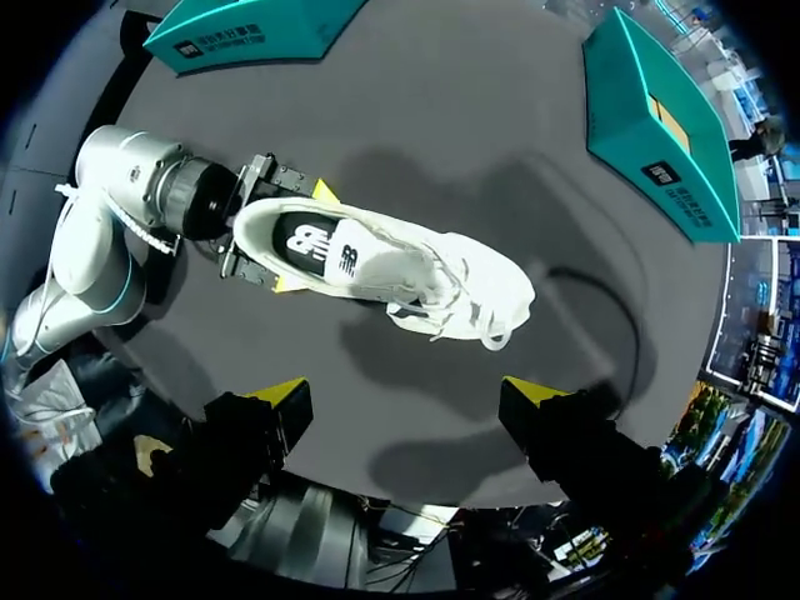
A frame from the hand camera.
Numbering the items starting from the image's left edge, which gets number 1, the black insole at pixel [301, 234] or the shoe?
the black insole
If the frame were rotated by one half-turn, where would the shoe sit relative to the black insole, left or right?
left
